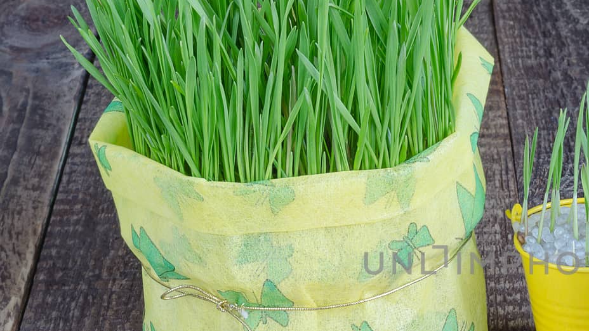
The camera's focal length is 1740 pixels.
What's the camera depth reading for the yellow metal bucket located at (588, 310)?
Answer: About 0.645 m.
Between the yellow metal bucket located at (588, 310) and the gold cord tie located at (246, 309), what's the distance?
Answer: About 0.125 m.
